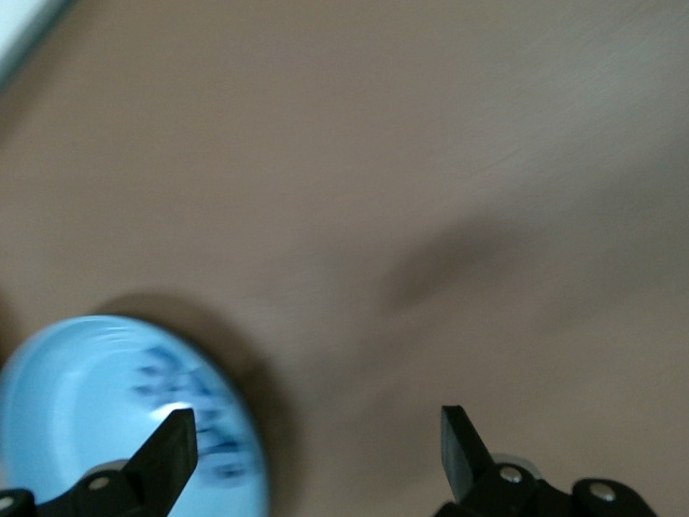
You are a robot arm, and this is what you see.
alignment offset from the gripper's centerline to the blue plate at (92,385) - Left: 16.7 cm, down: 4.3 cm
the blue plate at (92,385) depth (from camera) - 29.0 cm
